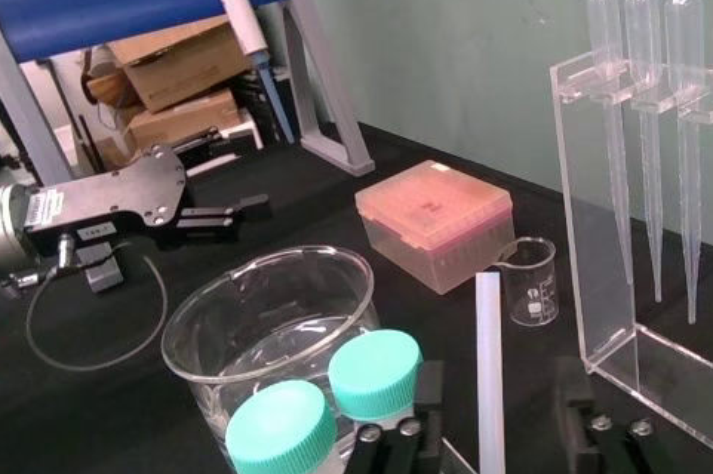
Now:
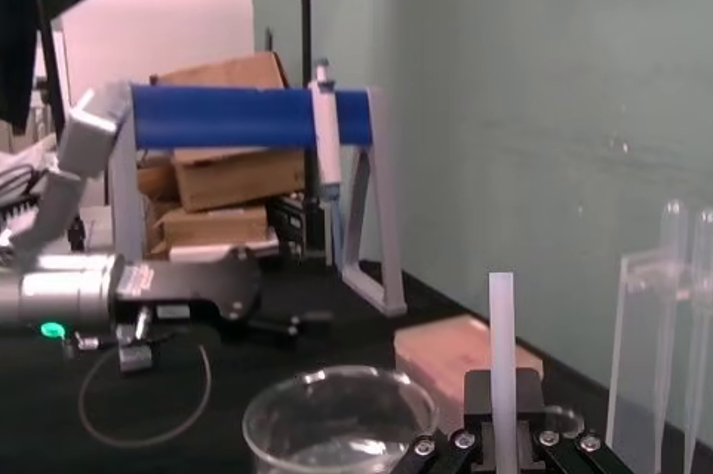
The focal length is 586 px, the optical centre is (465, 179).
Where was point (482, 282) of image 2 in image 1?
[459, 117]
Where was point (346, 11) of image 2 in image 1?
out of view
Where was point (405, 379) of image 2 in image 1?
[333, 252]
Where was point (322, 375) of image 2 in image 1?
[253, 266]
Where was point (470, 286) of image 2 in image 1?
[449, 124]
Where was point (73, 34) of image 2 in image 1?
out of view
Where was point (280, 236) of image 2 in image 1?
[254, 115]
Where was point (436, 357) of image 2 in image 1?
[398, 212]
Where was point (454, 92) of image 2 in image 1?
out of view
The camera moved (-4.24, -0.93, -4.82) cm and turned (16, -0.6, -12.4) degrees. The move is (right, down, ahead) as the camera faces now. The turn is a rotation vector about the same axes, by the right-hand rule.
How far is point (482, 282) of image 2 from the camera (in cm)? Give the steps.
Same point in image 1: (459, 117)
Lens distortion: small
Without the rotation = (459, 117) rotated by (-16, 0.6, 12.4) degrees = (461, 281)
Disparity in x = 461 - 482 = -21 px
Pixels from centre = 461 - 465 = -4 px
Depth = (focal length · move right - pixels from centre · move ahead) / disparity = (586 · (-4.24) - (-4) · (-4.82)) / (-21) = (-2484.64 - 19.28) / (-21) = -2503.92 / (-21) = 119.2 cm
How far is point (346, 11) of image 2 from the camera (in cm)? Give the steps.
Same point in image 1: out of view, so can't triangulate
Depth by eye ≈ 164.3 cm
